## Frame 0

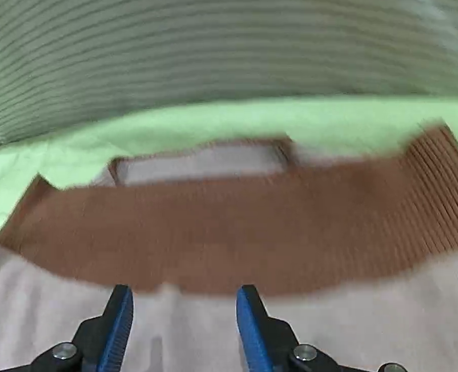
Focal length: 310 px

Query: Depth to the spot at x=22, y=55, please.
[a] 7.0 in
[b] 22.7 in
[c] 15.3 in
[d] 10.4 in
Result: d
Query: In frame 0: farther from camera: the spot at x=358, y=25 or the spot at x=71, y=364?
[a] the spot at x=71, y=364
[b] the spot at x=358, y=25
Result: b
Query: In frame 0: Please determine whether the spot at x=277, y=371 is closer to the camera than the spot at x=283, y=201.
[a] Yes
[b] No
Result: a
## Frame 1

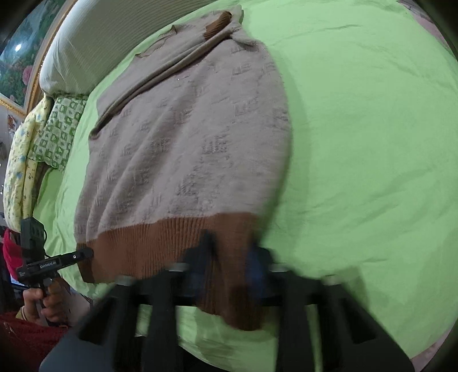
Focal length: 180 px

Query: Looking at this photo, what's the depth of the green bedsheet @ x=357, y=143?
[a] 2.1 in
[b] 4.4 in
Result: b
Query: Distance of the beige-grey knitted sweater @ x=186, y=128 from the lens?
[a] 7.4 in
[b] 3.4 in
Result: a
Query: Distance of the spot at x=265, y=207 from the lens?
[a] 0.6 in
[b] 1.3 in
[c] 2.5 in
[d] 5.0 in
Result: d
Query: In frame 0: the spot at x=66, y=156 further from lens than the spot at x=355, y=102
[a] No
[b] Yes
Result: b
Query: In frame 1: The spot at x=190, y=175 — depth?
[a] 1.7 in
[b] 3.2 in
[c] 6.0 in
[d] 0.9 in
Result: c
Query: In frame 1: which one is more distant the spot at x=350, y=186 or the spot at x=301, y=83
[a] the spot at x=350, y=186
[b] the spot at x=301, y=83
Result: b
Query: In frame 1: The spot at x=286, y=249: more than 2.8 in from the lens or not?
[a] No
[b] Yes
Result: b
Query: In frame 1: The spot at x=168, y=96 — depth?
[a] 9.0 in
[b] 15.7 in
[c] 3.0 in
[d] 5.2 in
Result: a
